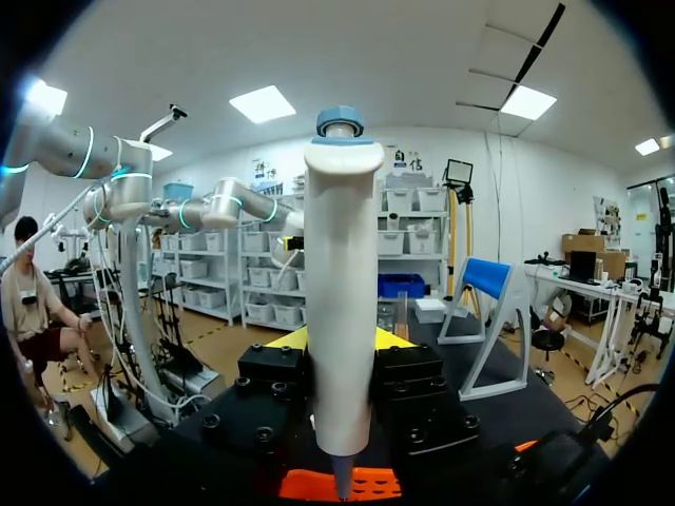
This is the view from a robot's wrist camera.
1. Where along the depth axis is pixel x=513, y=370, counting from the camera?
About 0.35 m
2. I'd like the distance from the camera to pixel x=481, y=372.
About 0.39 m
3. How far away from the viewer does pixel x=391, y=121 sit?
About 2.51 m
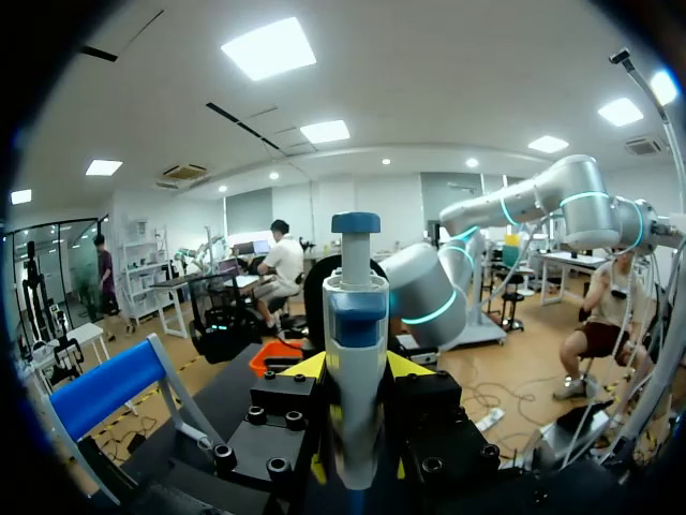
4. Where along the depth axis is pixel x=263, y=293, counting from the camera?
About 2.52 m
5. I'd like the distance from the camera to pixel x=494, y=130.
About 2.43 m
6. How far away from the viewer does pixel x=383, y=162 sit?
About 4.19 m
